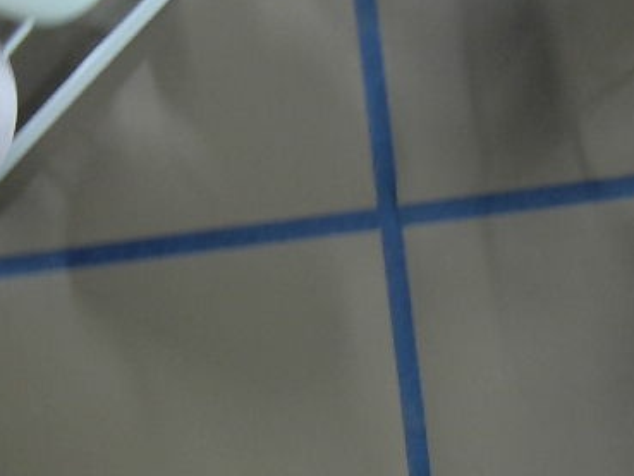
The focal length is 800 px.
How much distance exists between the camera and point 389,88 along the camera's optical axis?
355mm

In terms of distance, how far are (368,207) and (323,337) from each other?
61 mm

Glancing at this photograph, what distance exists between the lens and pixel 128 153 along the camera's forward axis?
0.366 m

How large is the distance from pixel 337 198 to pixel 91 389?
14.1cm

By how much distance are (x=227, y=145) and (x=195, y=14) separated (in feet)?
0.193

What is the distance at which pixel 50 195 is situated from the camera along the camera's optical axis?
369mm

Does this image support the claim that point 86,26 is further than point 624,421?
Yes

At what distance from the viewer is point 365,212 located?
0.355m

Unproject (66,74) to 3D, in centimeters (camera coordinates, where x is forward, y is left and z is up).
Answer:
(36.9, 11.1, 7.2)

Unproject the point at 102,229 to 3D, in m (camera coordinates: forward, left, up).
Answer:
(0.366, 0.096, 0.004)

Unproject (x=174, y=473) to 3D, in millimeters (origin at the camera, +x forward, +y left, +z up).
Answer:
(360, 65, -107)

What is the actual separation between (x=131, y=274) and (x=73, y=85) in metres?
0.086

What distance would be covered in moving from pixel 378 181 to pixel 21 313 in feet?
0.566

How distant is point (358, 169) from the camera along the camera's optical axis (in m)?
0.356

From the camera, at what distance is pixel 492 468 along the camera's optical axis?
0.346m

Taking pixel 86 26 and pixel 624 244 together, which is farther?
pixel 86 26

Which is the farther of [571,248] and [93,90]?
[93,90]

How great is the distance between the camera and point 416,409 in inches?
13.78

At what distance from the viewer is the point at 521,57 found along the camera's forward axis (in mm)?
350

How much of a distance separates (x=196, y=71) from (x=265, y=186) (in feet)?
0.194

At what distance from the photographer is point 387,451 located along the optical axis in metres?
0.351
